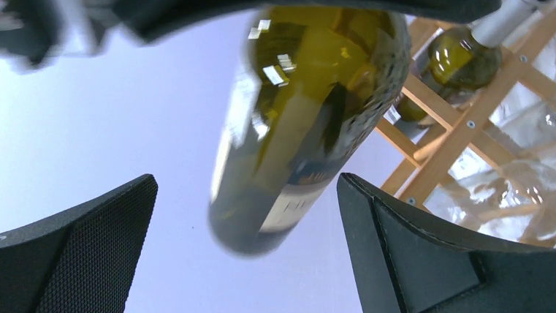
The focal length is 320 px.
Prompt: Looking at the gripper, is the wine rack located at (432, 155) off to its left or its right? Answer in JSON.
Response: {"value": "right"}

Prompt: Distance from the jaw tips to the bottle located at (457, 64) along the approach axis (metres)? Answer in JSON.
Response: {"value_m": 0.183}

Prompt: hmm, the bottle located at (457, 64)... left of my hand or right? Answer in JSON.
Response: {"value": "right"}

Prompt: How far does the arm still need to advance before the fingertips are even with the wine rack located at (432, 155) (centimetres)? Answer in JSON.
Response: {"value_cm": 10.1}

